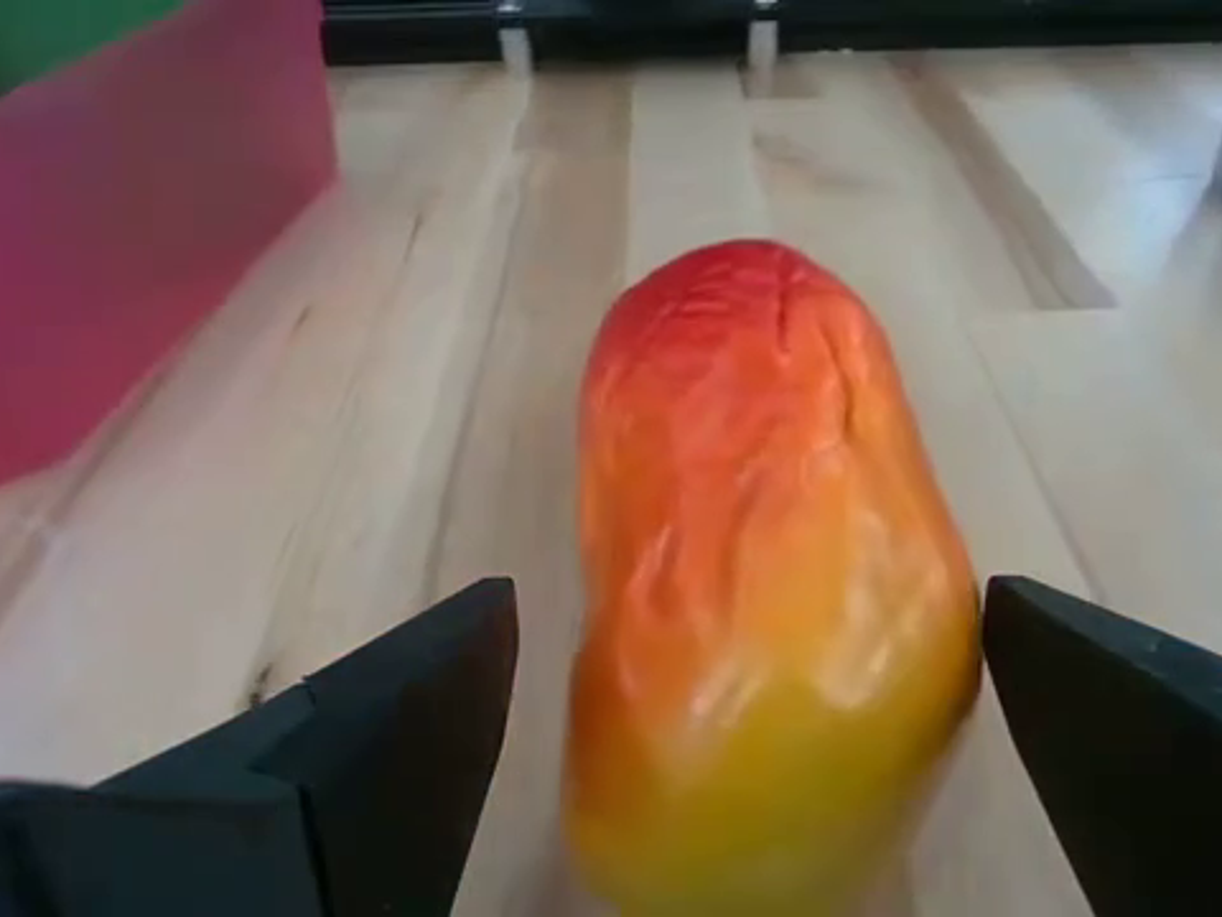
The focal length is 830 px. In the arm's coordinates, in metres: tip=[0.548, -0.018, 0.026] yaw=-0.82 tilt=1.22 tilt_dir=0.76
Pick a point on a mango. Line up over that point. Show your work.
Mango: pixel (765, 566)
Where the gripper would land: (763, 610)
Gap right in the picture ≈ -0.001 m
Gap up in the picture ≈ -0.007 m, after correcting for the viewing angle (in raw pixels, the point is above the landing spot)
Picture right, in the arm's axes = (cos(yaw), sin(yaw)) = (cos(-0.82), sin(-0.82)) = (0.682, -0.731)
Picture up, in the arm's axes = (-sin(yaw), cos(yaw)) = (0.731, 0.682)
Move = gap right * picture right + gap up * picture up = -0.001 * (0.682, -0.731) + (-0.007) * (0.731, 0.682) = (-0.006, -0.004) m
New position = tip + move = (0.548, -0.018) + (-0.006, -0.004) = (0.542, -0.022) m
Distance to move = sqrt((-0.006)^2 + (-0.004)^2) = 0.007 m
Lined up already (within 0.02 m)? 0.007 < 0.02, so yes
